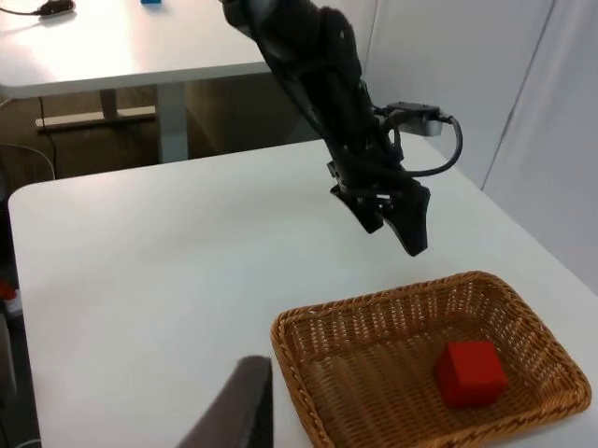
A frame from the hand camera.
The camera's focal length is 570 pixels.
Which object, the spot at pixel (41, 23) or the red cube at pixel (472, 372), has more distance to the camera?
I'd go with the spot at pixel (41, 23).
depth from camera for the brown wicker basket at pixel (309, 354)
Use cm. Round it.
Its depth is about 62 centimetres.
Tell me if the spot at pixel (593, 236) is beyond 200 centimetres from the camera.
No.
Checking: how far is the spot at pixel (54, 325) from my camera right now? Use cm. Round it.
About 63 centimetres.
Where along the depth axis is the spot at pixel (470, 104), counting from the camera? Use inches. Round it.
It's 36 inches away.
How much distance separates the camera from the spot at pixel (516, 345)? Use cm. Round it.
65 centimetres from the camera.
